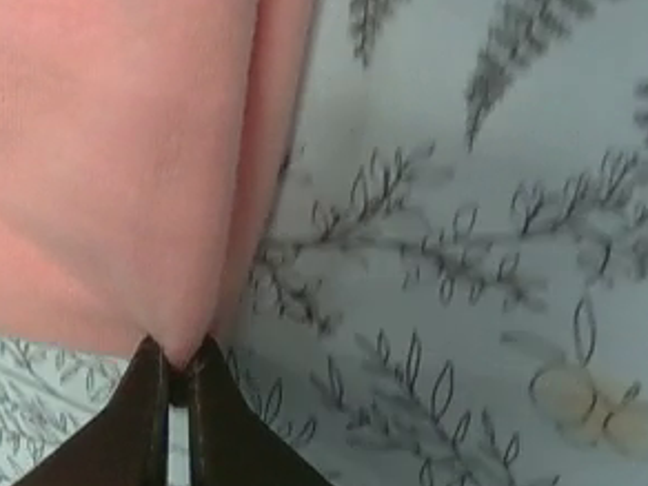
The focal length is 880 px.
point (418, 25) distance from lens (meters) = 0.119
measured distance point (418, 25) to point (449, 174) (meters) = 0.021
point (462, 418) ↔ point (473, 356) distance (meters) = 0.011
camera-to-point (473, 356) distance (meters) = 0.134
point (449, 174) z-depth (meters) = 0.125
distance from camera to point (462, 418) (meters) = 0.138
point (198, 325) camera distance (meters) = 0.138
